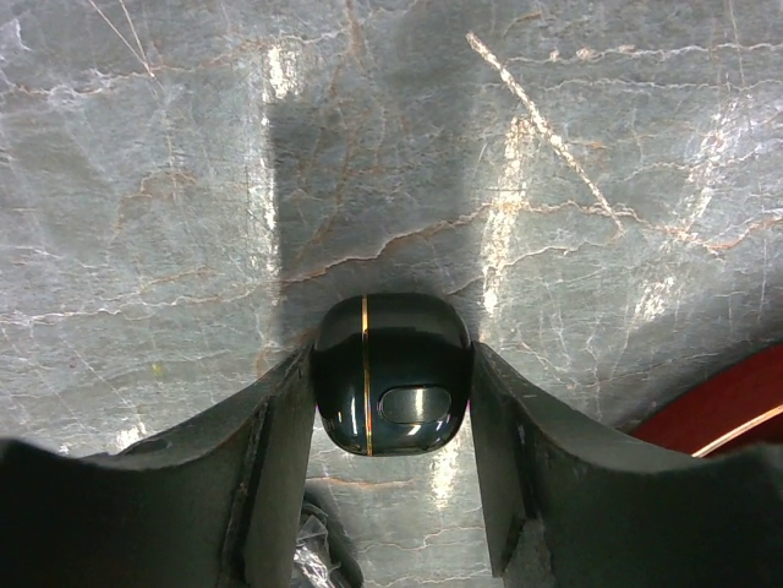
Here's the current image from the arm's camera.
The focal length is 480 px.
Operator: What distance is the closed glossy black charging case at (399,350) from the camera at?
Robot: 12.5cm
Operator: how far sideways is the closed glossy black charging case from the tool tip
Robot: right 0.2cm
